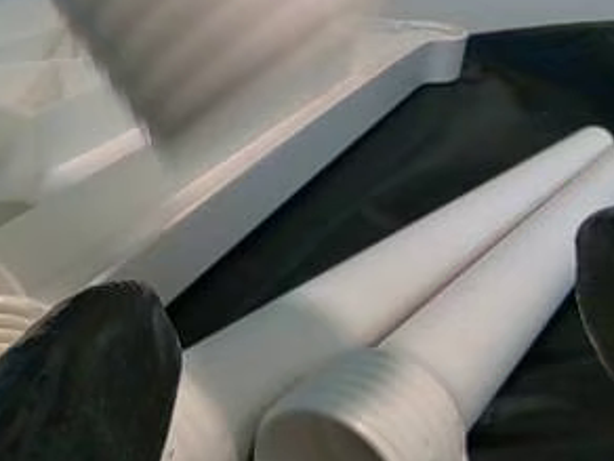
If I'm looking through this camera, how far away is the spot at x=95, y=321 (cm)? Answer in a sentence. -> From the viewpoint of this photo, the spot at x=95, y=321 is 8.5 centimetres away.
Distance of the spot at x=436, y=139 relative to the spot at x=350, y=158 (cm)? Answer in a sentence. -> From the spot at x=350, y=158 to the spot at x=436, y=139 it is 6.9 centimetres.
Give me the range from the camera to the spot at x=476, y=211. (in cm) Answer in a sentence. -> From the viewpoint of this photo, the spot at x=476, y=211 is 30.8 centimetres away.
How much farther than the spot at x=171, y=251 is the spot at x=436, y=139 from the camera (cm)? Answer in a sentence. -> The spot at x=436, y=139 is more remote from the camera than the spot at x=171, y=251 by 22.0 centimetres.
Could you estimate how far the spot at x=459, y=449 is from the camera (cm)? Answer in a sentence. -> The spot at x=459, y=449 appears at a camera distance of 17.9 centimetres.
